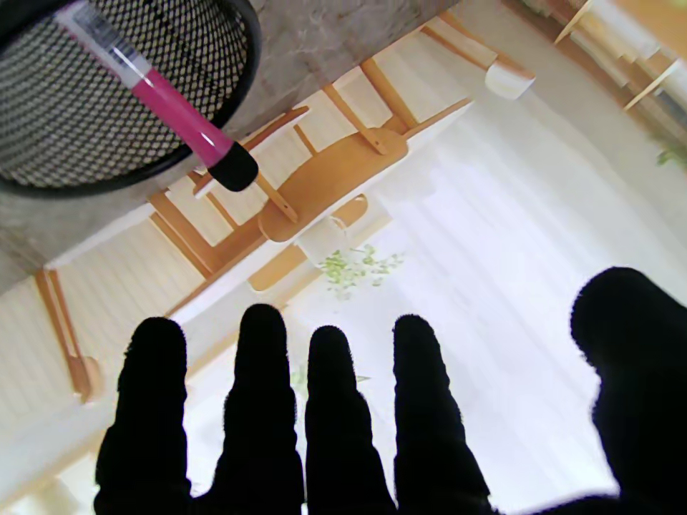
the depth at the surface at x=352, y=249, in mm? 385 mm.
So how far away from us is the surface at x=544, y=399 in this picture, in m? 0.347 m.
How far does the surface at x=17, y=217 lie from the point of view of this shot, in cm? 29.6 cm.
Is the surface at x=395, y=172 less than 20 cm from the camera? Nope.
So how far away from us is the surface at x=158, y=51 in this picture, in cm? 14.8 cm.
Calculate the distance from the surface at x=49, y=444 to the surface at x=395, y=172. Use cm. 42.0 cm.
